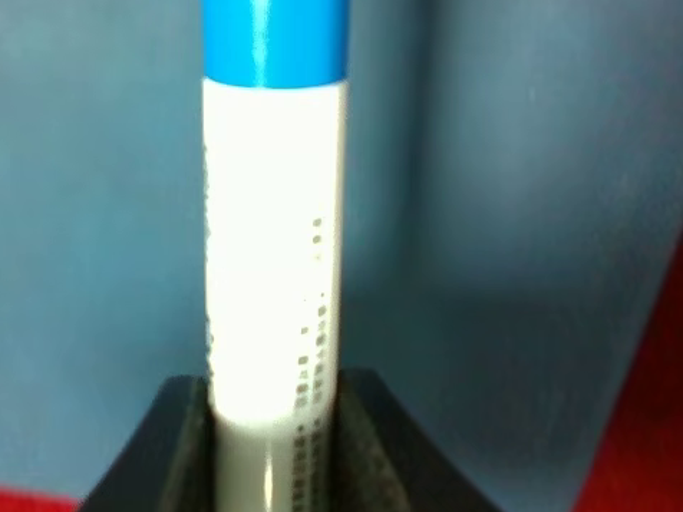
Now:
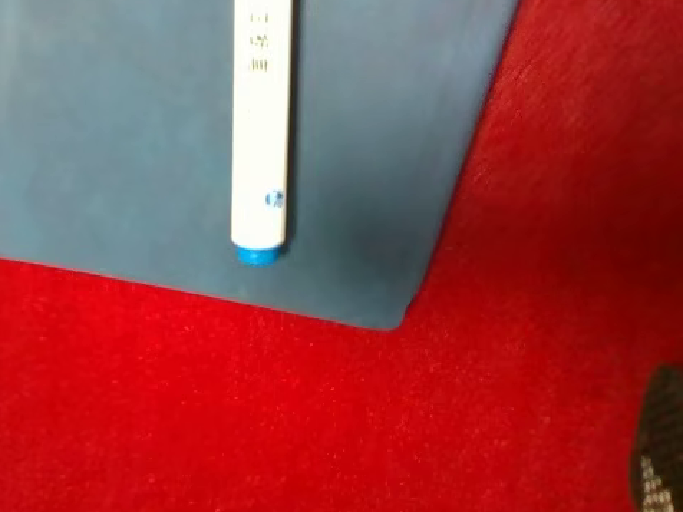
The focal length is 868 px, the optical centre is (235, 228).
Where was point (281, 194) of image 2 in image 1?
hidden
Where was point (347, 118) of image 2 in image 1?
[486, 283]
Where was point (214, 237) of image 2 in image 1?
hidden
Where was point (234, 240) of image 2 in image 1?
hidden
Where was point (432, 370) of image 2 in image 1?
out of view
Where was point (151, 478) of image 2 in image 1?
out of view
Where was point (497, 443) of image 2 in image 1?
out of view
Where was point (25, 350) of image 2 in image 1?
out of view
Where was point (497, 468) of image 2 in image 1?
out of view
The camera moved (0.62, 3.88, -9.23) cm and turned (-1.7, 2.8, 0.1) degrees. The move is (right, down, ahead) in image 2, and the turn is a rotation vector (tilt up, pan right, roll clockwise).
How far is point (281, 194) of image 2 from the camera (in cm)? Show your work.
Same point in image 1: hidden, so can't triangulate
Depth ≈ 26.1 cm
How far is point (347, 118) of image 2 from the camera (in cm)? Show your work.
Same point in image 1: (486, 283)
Lens distortion: small
Corrected for the turn = (486, 283) rotated by (1.7, -2.8, -0.1) degrees = (440, 256)
Shift in y = 256 - 118 = 138 px
Pixels from centre = 256 - 228 = 28 px
Depth = (focal length * move down - pixels from centre * move ahead) / shift = (868 * 3.88 - 28 * (-9.23)) / 138 = (3367.84 - (-258.44)) / 138 = 3626.28 / 138 = 26.3 cm
